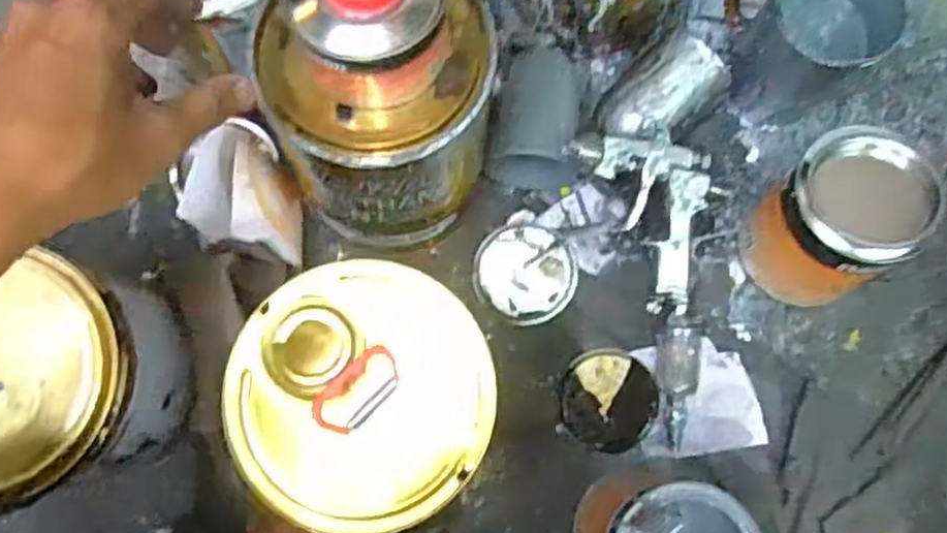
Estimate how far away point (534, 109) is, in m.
0.650
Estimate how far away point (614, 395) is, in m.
0.653
